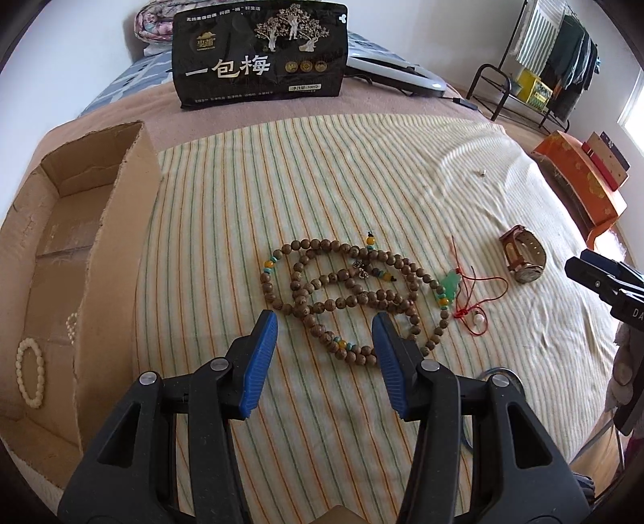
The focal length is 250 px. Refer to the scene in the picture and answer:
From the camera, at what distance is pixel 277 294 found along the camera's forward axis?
0.15 m

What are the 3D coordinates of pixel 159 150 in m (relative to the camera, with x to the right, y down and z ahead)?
(-0.180, -0.114, 0.214)

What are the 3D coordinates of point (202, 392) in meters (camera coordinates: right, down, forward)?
(-0.036, 0.042, 0.060)

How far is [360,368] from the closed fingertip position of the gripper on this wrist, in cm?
3.9

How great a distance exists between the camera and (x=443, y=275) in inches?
6.82

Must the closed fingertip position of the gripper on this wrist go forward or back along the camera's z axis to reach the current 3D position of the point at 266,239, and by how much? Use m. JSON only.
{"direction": "forward", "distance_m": 0.039}

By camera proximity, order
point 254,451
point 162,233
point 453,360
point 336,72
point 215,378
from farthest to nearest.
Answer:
point 336,72, point 162,233, point 453,360, point 254,451, point 215,378

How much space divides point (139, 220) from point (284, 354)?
0.14m

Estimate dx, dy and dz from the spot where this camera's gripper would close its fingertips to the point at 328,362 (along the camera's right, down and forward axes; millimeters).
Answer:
(3, 28, 3)

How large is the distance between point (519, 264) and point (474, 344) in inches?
3.75

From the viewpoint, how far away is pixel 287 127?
24.4 centimetres

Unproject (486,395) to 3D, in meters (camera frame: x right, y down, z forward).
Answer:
(0.055, 0.048, 0.060)

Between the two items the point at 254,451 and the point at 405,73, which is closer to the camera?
the point at 254,451

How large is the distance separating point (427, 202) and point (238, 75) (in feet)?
0.91

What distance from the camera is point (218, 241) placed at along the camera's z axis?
16.5 cm

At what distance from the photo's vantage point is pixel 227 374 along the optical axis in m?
0.07

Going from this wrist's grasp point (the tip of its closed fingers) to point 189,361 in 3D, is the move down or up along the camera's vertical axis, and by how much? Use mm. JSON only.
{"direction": "down", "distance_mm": 28}

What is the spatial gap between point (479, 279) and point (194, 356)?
21.0cm

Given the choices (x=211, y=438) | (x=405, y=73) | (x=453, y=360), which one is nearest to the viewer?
(x=211, y=438)

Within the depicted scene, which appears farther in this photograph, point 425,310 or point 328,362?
point 425,310

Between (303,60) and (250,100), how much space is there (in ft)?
0.30

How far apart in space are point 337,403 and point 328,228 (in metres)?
0.12

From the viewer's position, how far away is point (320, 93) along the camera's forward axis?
304mm

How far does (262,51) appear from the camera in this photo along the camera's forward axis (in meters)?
0.23

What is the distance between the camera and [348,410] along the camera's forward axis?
121 mm

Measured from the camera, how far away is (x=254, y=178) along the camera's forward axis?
0.20 meters

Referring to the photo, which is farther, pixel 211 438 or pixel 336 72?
pixel 336 72
